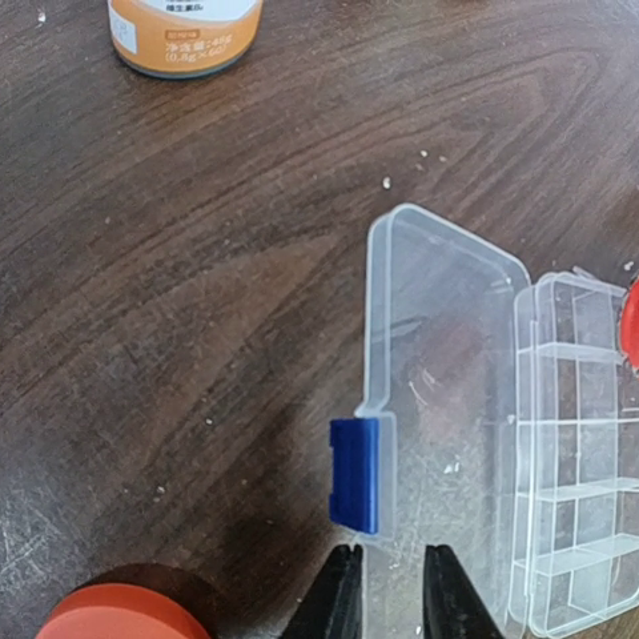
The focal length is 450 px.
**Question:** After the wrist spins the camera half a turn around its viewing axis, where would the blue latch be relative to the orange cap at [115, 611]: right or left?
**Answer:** left

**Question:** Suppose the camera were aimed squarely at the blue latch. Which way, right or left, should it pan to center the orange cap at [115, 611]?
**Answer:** left

